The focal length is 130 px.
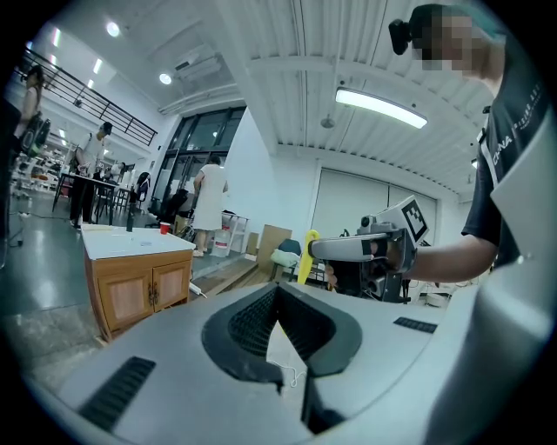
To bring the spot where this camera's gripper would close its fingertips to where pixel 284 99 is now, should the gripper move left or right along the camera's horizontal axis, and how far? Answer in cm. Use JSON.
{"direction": "right", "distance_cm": 10.9}

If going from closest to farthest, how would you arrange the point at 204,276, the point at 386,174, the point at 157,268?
the point at 157,268
the point at 204,276
the point at 386,174

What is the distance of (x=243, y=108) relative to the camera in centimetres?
371.9

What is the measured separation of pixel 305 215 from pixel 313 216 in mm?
184

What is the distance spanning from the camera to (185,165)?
387.1 cm

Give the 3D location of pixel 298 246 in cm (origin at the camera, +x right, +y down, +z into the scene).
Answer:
(44.6, 52.6, 257.8)

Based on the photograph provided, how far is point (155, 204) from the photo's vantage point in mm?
2351

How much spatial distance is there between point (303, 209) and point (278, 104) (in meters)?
2.04

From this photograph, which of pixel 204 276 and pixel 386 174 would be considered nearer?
pixel 204 276

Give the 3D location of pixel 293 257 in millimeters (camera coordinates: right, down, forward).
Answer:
(295, 650, 2209)

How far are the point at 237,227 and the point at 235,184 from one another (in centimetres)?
121.6

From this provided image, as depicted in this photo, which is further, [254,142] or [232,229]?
[254,142]

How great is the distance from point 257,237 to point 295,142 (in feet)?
7.72

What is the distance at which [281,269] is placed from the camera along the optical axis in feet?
8.56

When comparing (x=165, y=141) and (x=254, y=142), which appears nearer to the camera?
(x=254, y=142)

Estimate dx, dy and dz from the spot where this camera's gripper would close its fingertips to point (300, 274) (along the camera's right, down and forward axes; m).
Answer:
(0.025, 0.020, 0.060)

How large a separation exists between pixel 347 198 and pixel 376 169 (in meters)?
1.04

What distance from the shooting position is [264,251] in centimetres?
278.2

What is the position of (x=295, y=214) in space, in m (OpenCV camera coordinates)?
(0.407, -0.129, 2.817)

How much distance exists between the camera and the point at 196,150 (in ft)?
12.42

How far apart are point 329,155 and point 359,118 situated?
3.848 ft

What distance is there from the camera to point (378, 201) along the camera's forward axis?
8.642 ft

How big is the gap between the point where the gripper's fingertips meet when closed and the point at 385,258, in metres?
0.15

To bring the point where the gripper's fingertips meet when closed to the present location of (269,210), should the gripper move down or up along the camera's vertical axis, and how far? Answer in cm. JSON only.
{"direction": "up", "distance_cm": 26.4}

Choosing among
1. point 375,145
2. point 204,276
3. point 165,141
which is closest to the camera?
point 204,276

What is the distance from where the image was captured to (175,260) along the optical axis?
0.64 meters

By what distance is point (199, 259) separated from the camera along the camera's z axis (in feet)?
5.71
